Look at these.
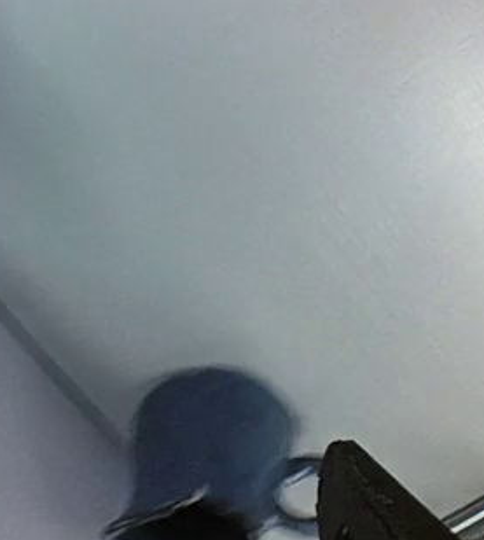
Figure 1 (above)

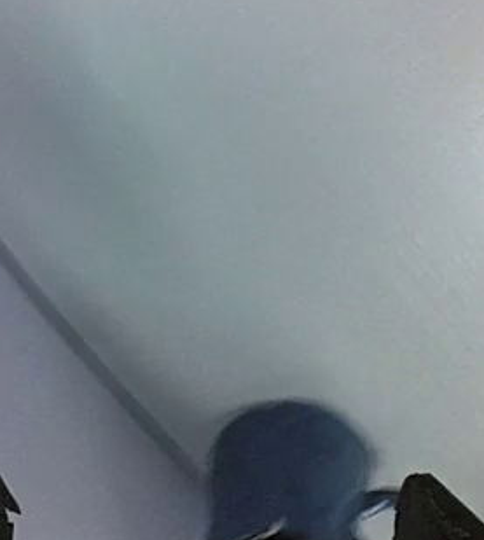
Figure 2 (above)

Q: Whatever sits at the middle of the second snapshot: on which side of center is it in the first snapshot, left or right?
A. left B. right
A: A. left
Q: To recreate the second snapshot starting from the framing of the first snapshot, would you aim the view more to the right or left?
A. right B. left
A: B. left
